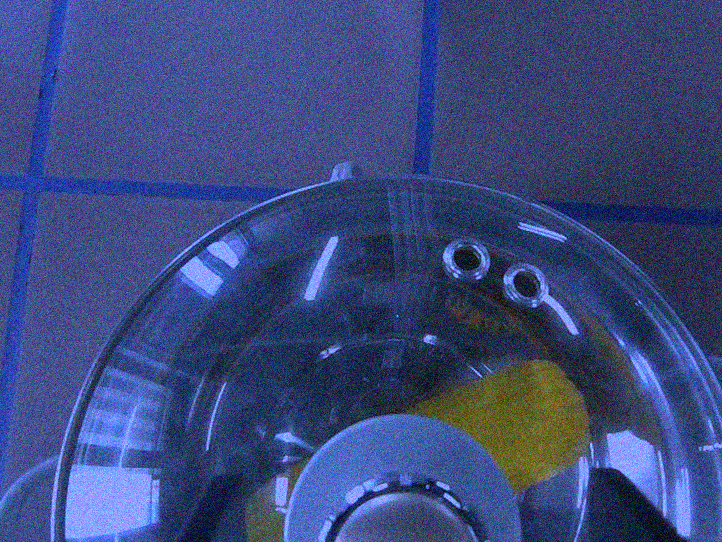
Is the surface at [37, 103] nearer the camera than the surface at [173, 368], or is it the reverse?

The surface at [173, 368], it seems.

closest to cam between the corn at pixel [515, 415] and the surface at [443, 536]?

The surface at [443, 536] is the nearer one.

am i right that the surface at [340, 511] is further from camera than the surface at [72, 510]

nope

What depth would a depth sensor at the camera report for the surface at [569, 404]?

About 24.0 cm from the camera.

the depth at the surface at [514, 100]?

The surface at [514, 100] sits about 35.5 cm away.

